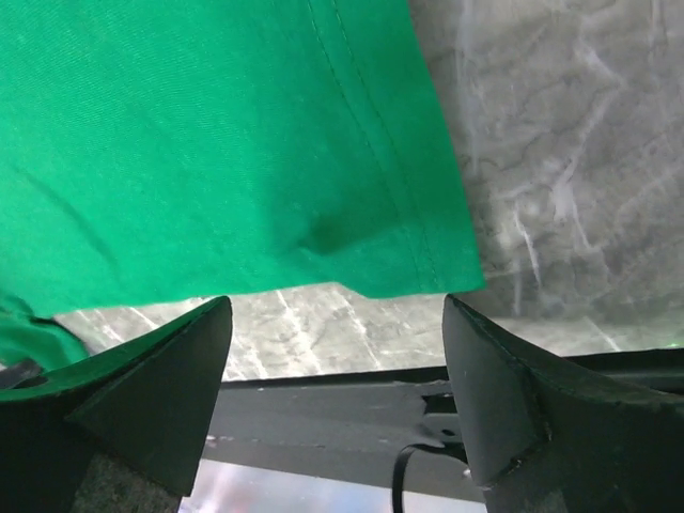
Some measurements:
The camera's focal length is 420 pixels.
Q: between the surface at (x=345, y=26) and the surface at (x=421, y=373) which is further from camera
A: surface at (x=421, y=373)
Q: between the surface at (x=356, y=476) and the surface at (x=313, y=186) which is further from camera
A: surface at (x=356, y=476)
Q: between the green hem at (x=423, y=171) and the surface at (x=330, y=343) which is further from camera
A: surface at (x=330, y=343)
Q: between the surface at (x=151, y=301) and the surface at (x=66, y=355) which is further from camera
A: surface at (x=66, y=355)
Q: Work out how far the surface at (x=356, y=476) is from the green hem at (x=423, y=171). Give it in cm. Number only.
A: 26.7
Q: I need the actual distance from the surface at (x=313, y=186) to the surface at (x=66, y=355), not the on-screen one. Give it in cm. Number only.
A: 35.4
